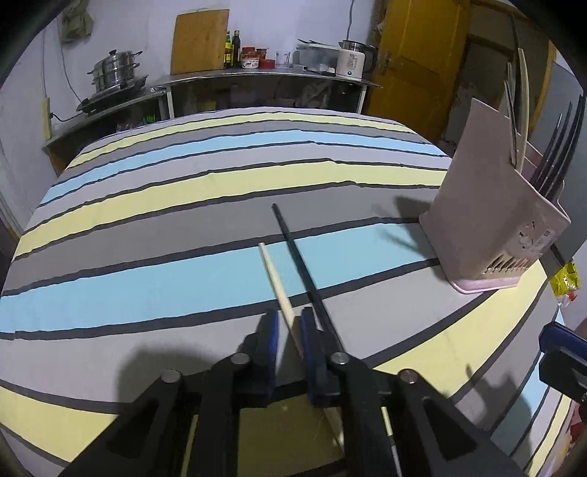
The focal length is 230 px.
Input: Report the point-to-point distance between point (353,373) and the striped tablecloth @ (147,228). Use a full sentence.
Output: Point (353,373) and the striped tablecloth @ (147,228) sit about 18.1 centimetres from each other.
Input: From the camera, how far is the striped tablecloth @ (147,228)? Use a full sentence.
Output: Along the camera's viewing axis, the striped tablecloth @ (147,228) is 16.1 centimetres out.
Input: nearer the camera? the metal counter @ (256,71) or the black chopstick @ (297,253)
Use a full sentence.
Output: Between the metal counter @ (256,71) and the black chopstick @ (297,253), the lens is nearest to the black chopstick.
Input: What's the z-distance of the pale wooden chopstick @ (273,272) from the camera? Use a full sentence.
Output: The estimated depth of the pale wooden chopstick @ (273,272) from the camera is 14.7 centimetres.
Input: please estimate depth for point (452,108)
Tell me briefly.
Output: The distance from the camera to point (452,108) is 210.7 centimetres.
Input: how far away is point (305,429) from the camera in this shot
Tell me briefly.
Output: The z-distance from the camera to point (305,429) is 9.0 centimetres.
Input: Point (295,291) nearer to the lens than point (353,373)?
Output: no
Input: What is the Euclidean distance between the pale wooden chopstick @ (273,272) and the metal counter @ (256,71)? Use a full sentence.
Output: As the crow flies, the pale wooden chopstick @ (273,272) to the metal counter @ (256,71) is 114.2 centimetres.
